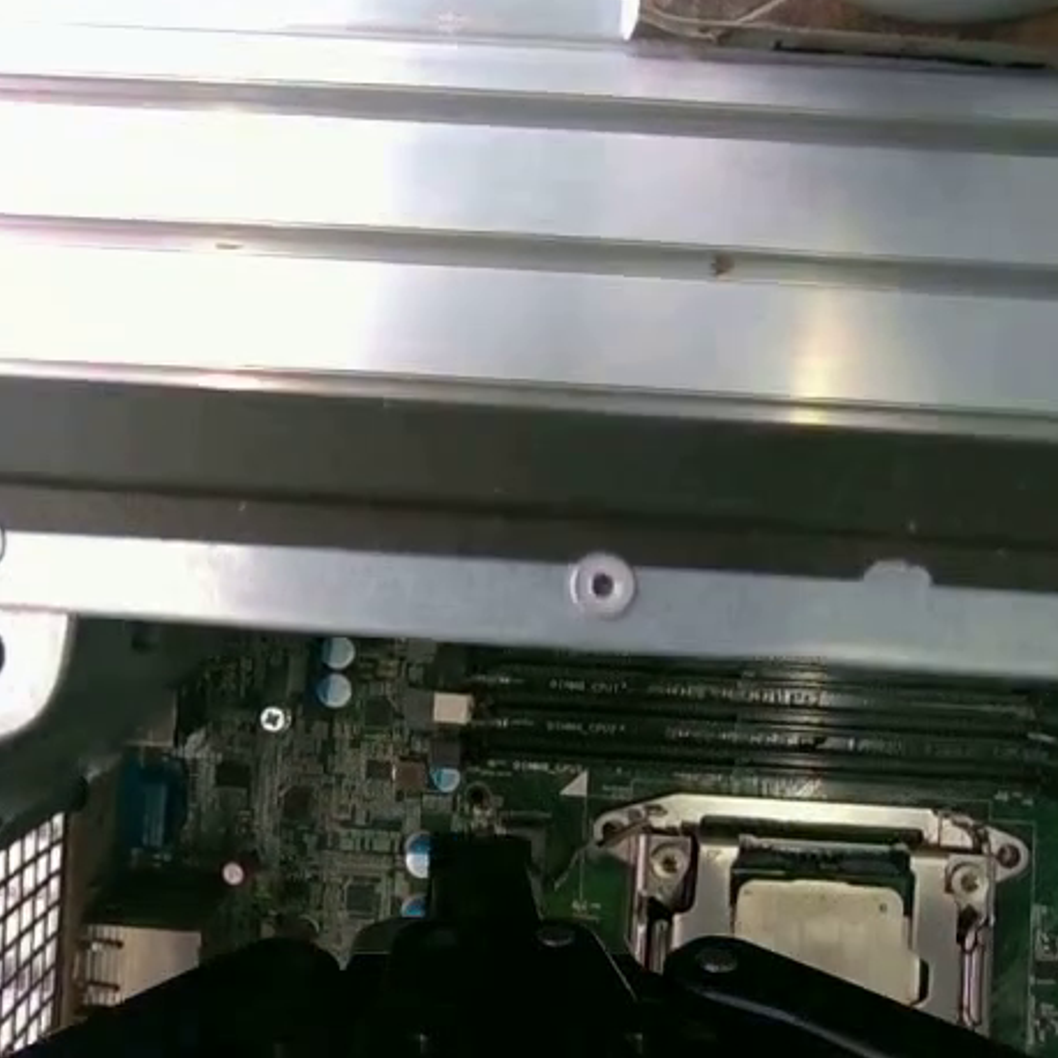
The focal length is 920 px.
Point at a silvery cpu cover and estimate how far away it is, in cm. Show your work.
Location: (788, 832)
Endpoints: (591, 848), (992, 926)
Span in pixels = sqrt((992 - 591)^2 + (926 - 848)^2) = 409 px
Physical span ≈ 9.4 cm
Depth = focal length * physical span / span in pixels = 920 * 9.4 / 409 = 21.1 cm
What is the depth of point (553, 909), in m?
0.216
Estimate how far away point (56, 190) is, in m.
0.249
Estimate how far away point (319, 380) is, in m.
0.248
